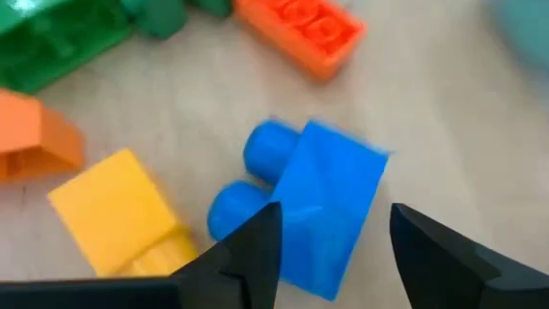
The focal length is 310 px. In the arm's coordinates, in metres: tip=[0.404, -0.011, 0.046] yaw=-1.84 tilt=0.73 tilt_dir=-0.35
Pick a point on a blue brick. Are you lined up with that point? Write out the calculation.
Blue brick: at (317, 204)
Spot straight below the gripper: (335, 219)
Offset right in the image ≈ -0.007 m
Offset up in the image ≈ 0.005 m
Image right, in the arm's axes = (cos(yaw), sin(yaw)) = (cos(-1.84), sin(-1.84)) = (-0.266, -0.964)
Image up, in the arm's axes = (-sin(yaw), cos(yaw)) = (0.964, -0.266)
Move = offset right · image right + offset up · image up = -0.007 · (-0.266, -0.964) + 0.005 · (0.964, -0.266) = (0.007, 0.005) m
Target = tip + move = (0.404, -0.011) + (0.007, 0.005) = (0.411, -0.006) m
Distance to move = √(0.007² + 0.005²) = 0.009 m
Lined up (within 0.02 m)? 0.009 < 0.02, so yes
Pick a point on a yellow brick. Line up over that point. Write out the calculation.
Yellow brick: at (119, 213)
Spot straight below the gripper: (335, 219)
Offset right in the image ≈ -0.081 m
Offset up in the image ≈ 0.000 m
Image right, in the arm's axes = (cos(yaw), sin(yaw)) = (cos(-1.84), sin(-1.84)) = (-0.266, -0.964)
Image up, in the arm's axes = (-sin(yaw), cos(yaw)) = (0.964, -0.266)
Move = offset right · image right + offset up · image up = -0.081 · (-0.266, -0.964) + 0.000 · (0.964, -0.266) = (0.022, 0.078) m
Target = tip + move = (0.404, -0.011) + (0.022, 0.078) = (0.426, 0.067) m
Distance to move = √(0.022² + 0.078²) = 0.081 m
Lined up to begin with (within 0.02 m)? 0.081 ≥ 0.02, so no
